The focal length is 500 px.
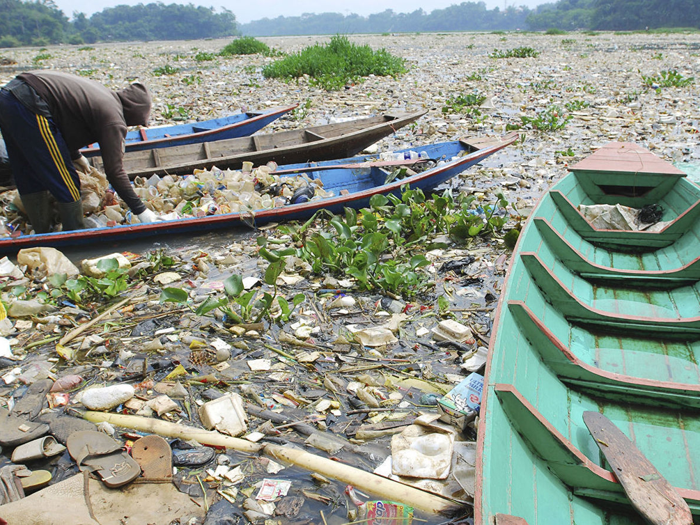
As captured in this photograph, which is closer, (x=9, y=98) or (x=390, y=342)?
(x=390, y=342)

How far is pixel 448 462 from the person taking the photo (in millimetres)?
2338

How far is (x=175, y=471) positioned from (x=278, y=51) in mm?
23046

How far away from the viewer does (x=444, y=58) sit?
68.9ft

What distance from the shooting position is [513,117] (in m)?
9.91

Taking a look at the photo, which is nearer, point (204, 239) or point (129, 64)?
point (204, 239)

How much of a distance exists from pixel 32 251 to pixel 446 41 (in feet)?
118

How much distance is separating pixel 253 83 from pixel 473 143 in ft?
30.7

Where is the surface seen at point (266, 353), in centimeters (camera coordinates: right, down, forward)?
(-56, 61, 336)

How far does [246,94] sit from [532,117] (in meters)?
7.14

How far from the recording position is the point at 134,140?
7.65m

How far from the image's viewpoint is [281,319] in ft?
12.1

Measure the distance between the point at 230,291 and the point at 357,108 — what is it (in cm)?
828

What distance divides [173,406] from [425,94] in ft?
36.7

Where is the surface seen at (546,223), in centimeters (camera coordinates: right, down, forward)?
(137, -27, 343)

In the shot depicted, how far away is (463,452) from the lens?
240 centimetres

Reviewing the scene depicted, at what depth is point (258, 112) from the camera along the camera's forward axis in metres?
8.72

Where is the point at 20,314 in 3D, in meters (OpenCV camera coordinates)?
(-2.50, 0.39, 3.85)

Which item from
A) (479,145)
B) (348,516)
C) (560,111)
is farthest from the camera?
(560,111)

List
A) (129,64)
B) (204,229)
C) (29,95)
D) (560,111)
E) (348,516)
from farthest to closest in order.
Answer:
(129,64) → (560,111) → (204,229) → (29,95) → (348,516)

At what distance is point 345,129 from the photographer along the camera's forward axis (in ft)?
25.3

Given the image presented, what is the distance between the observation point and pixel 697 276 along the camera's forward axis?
3.30m

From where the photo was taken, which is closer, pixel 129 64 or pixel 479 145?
pixel 479 145
